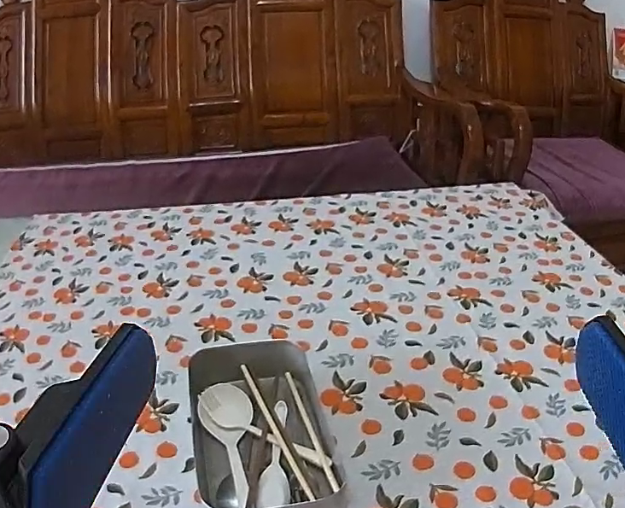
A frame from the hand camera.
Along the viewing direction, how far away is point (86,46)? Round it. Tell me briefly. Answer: Point (86,46) appears at a camera distance of 144 cm.
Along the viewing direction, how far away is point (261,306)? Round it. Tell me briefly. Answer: Point (261,306) appears at a camera distance of 71 cm.
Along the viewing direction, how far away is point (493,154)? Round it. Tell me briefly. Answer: Point (493,154) appears at a camera distance of 127 cm.
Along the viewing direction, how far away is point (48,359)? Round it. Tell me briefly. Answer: Point (48,359) appears at a camera distance of 60 cm.
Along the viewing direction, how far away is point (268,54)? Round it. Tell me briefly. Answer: Point (268,54) appears at a camera distance of 152 cm.
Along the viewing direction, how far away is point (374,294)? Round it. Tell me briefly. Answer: Point (374,294) appears at a camera distance of 73 cm.
